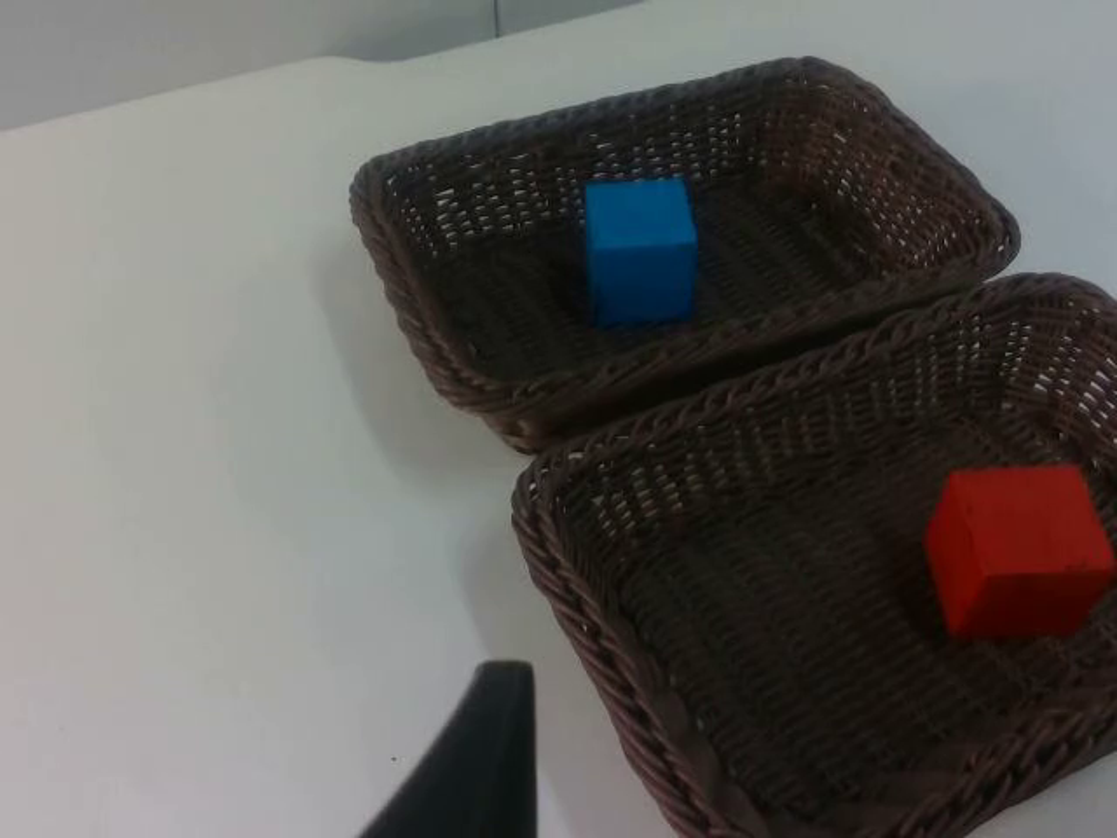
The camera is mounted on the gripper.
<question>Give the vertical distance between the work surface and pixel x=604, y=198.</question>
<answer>Its height is 68 millimeters.</answer>
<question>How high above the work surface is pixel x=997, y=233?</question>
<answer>Its height is 67 millimeters.</answer>
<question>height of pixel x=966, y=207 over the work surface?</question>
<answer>Its height is 62 millimeters.</answer>
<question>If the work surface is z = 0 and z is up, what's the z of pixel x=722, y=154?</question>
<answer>It's 33 millimeters up.</answer>
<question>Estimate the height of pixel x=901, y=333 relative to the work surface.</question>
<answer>It's 61 millimeters up.</answer>
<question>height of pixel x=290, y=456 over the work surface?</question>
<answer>It's 0 millimeters up.</answer>
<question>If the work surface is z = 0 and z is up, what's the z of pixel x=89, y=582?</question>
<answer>It's 0 millimeters up.</answer>
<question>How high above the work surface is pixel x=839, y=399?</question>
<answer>It's 43 millimeters up.</answer>
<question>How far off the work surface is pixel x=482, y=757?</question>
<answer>Its height is 298 millimeters.</answer>
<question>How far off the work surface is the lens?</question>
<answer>It's 390 millimeters up.</answer>
